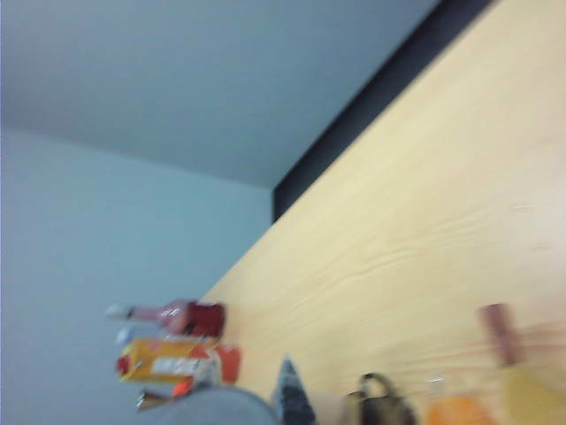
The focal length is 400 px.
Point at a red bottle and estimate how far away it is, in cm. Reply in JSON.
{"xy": [195, 318], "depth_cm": 102.2}
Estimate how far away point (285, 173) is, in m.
2.67
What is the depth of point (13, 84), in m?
1.93
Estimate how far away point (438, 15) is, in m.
1.67
